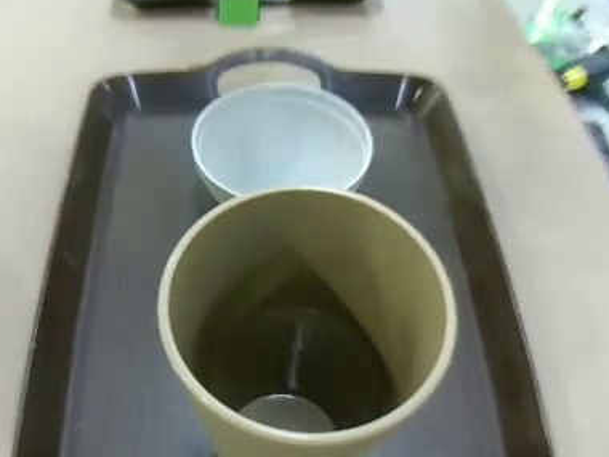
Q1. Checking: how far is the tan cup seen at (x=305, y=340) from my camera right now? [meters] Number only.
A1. 0.274

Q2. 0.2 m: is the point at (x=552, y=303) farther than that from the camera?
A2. yes

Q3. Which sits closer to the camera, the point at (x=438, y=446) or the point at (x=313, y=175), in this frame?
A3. point at (x=438, y=446)

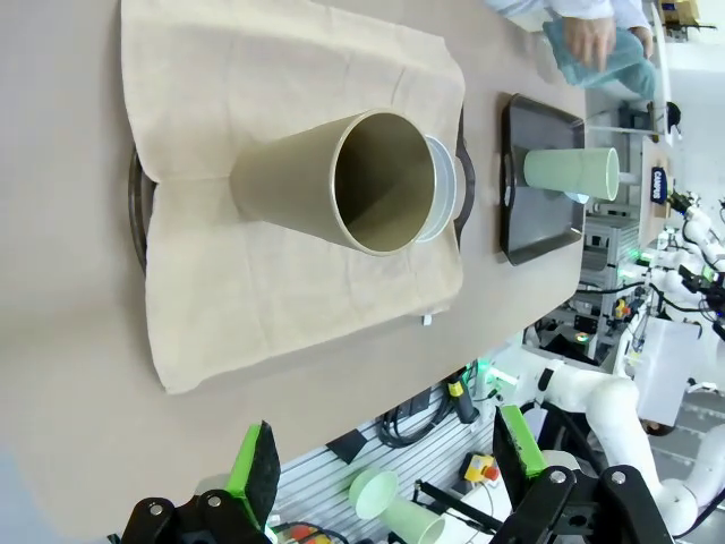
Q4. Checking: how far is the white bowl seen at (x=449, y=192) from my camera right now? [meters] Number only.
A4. 0.455

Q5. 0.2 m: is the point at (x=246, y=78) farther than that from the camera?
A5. yes

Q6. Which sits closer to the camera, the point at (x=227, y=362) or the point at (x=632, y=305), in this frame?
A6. point at (x=227, y=362)

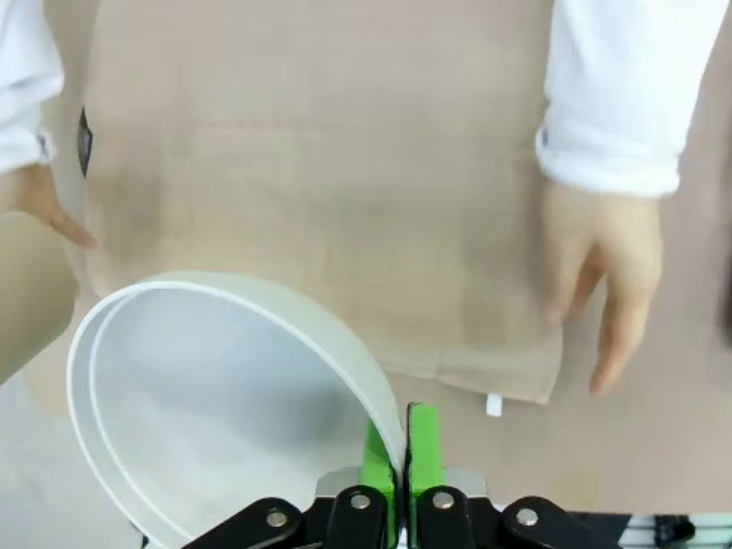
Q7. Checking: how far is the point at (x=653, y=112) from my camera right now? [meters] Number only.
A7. 0.241

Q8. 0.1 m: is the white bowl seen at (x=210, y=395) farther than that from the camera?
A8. yes

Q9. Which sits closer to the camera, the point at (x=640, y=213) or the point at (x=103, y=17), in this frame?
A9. point at (x=640, y=213)

